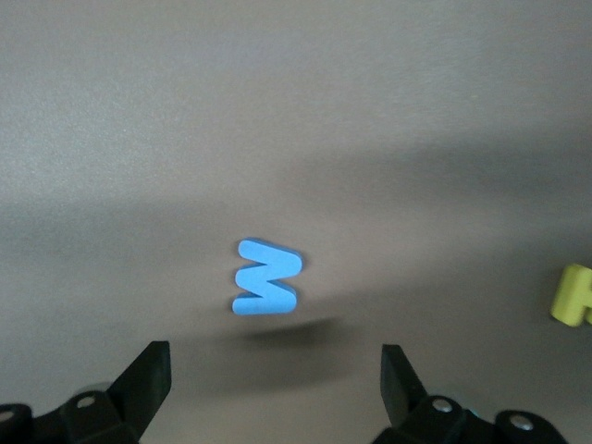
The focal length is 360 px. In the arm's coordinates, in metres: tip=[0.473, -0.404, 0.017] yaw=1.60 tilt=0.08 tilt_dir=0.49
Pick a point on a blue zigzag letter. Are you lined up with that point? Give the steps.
Blue zigzag letter: pixel (270, 296)
Where the gripper would land: (277, 336)
Gap right in the image: about -0.003 m
Gap up in the image: about 0.024 m
Image right, in the arm's axes = (cos(yaw), sin(yaw)) = (cos(1.60), sin(1.60)) = (-0.029, 1.000)
Image up, in the arm's axes = (-sin(yaw), cos(yaw)) = (-1.000, -0.029)
Move = gap right * image right + gap up * image up = -0.003 * (-0.029, 1.000) + 0.024 * (-1.000, -0.029) = (-0.024, -0.004) m
Target = tip + move = (0.473, -0.404) + (-0.024, -0.004) = (0.449, -0.408) m
Length of the move = sqrt((-0.024)^2 + (-0.004)^2) = 0.024 m
Lined up (within 0.02 m)? 0.024 >= 0.02, so no
